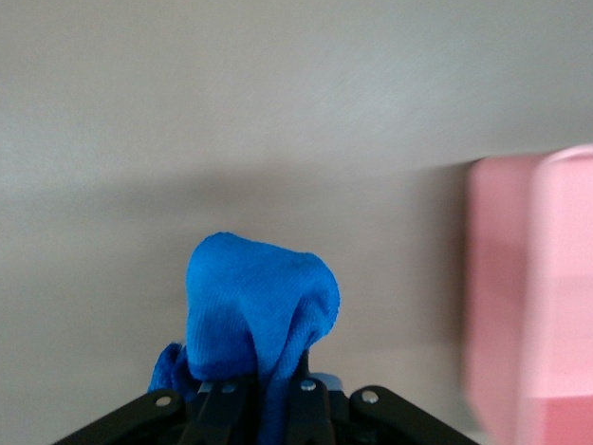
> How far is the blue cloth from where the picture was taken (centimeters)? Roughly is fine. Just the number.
15
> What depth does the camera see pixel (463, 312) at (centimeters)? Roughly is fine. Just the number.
29
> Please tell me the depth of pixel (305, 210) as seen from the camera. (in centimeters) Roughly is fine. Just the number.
27
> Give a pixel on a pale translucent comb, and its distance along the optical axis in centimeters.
not visible
